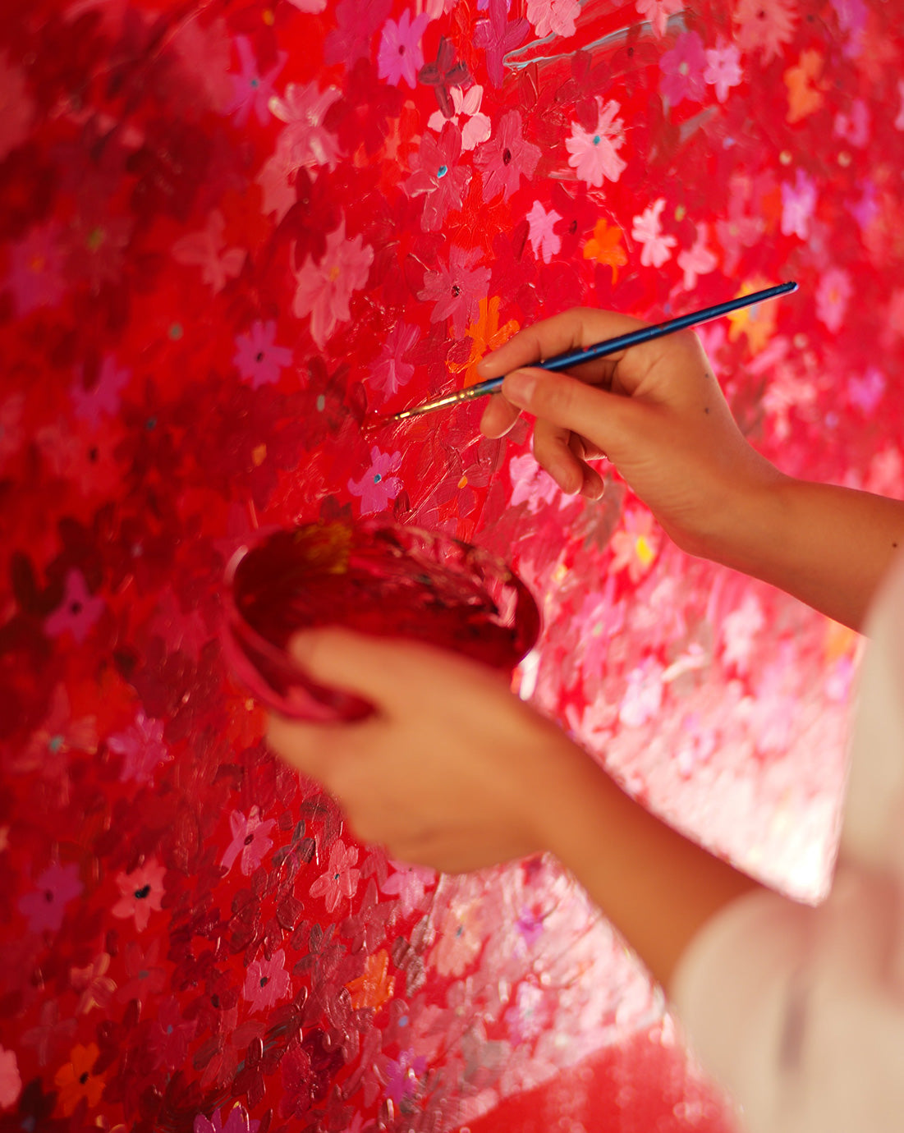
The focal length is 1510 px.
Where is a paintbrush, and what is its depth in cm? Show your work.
Location: (593, 354)
Endpoints: (364, 425), (796, 286)
Size in pixels = sqrt((796 - 364)**2 + (425 - 286)**2) = 454 px
Physical size ~ 18.5 cm
Depth = focal length * physical size / size in pixels = 1510 * 18.5 / 454 = 61.5 cm
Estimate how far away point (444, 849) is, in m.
0.501
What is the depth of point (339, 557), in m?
0.502
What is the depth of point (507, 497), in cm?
76.0
